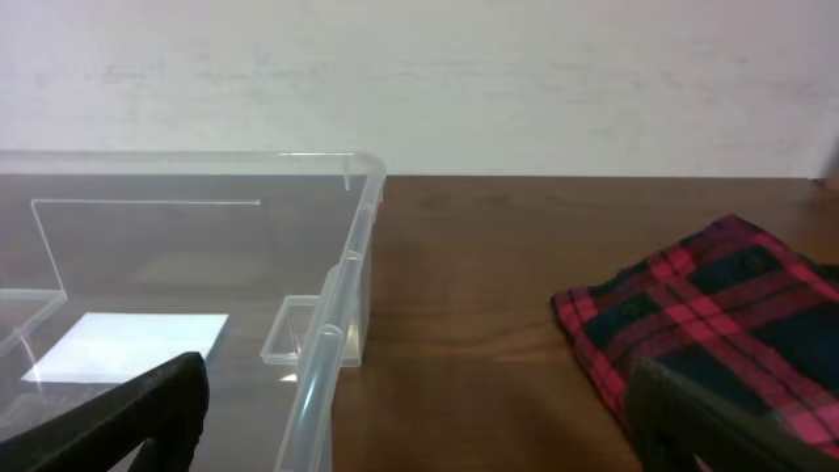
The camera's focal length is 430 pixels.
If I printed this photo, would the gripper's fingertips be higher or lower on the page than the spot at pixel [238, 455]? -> Higher.
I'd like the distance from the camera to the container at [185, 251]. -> 13.6 inches.
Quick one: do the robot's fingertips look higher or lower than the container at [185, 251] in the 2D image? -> Lower.
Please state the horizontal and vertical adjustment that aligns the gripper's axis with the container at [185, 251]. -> Left by 7.4 inches; down by 3.3 inches.
